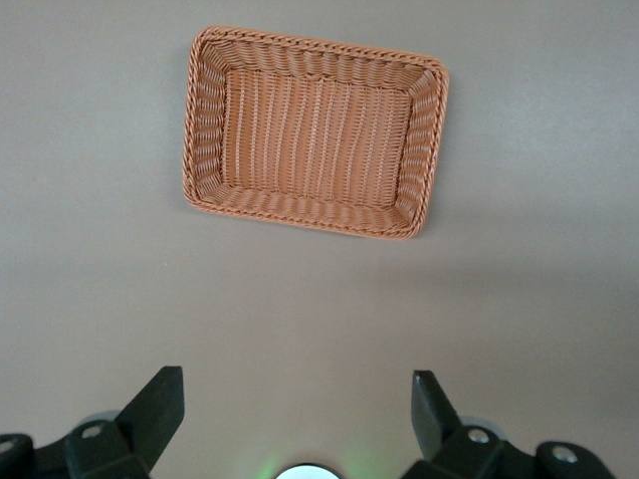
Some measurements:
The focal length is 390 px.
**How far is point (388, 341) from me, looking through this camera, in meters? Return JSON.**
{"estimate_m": 0.647}

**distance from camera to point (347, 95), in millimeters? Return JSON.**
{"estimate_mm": 569}

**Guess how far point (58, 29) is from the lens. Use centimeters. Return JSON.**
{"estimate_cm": 57.5}

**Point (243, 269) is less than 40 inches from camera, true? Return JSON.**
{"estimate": true}

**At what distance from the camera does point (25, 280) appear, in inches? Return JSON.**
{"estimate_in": 25.9}

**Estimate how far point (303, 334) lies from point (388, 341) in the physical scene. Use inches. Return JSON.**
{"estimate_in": 5.6}

